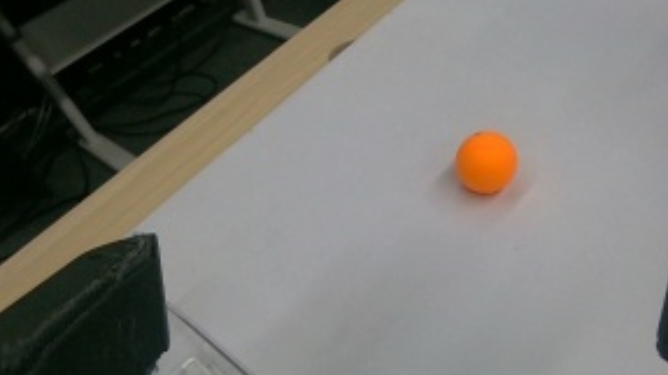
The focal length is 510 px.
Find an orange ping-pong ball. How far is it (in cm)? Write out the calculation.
Pixel: (485, 154)
Endpoints: (487, 131), (487, 194)
Size in pixels = 194 - 131 = 63 px
True size ≈ 4.1 cm
Distance = focal length * true size / size in pixels = 510 * 4.1 / 63 = 33.2 cm
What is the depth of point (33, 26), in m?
1.394
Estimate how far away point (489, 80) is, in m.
0.423
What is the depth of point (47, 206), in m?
1.485
